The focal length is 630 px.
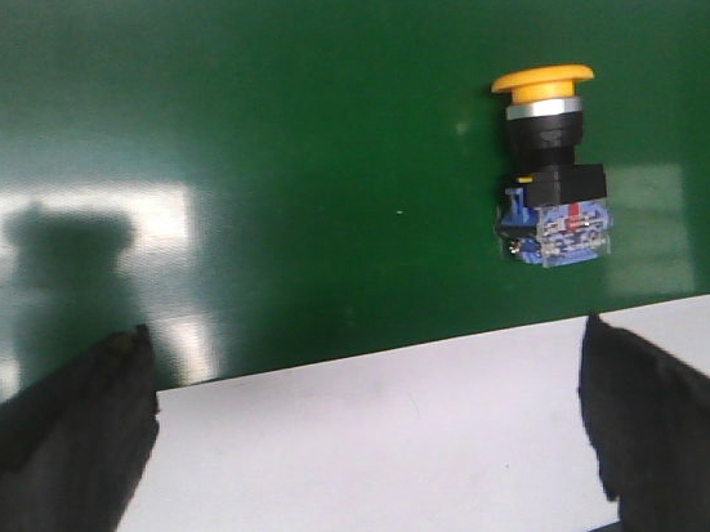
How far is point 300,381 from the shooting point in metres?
0.30

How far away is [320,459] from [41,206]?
0.18 m

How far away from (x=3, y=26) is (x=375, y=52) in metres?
0.12

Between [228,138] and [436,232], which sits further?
[436,232]

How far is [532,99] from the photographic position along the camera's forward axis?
0.23 metres

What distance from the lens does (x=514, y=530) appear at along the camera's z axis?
35.7cm

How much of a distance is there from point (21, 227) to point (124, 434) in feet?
0.38

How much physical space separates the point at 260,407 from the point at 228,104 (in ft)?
0.48

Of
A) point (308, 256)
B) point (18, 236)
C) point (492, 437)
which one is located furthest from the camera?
point (492, 437)

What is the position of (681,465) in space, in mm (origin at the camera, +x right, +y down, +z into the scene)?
(44, 27, 88)

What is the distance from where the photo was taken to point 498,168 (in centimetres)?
25.1

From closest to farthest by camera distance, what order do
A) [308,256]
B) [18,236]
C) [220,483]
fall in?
[18,236] → [308,256] → [220,483]

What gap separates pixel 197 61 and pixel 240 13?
2.2 centimetres

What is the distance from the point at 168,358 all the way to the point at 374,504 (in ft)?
0.52

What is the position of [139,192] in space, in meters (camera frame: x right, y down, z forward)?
(-0.069, -0.024, 0.204)

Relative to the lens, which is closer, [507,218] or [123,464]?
[123,464]

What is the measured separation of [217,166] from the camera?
8.36 inches

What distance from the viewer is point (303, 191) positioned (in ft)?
0.73

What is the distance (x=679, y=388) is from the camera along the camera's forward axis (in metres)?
0.09

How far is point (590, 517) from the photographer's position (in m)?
0.38

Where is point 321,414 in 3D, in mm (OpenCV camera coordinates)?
(-16, 70, 309)

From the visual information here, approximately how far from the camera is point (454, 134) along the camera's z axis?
244 mm
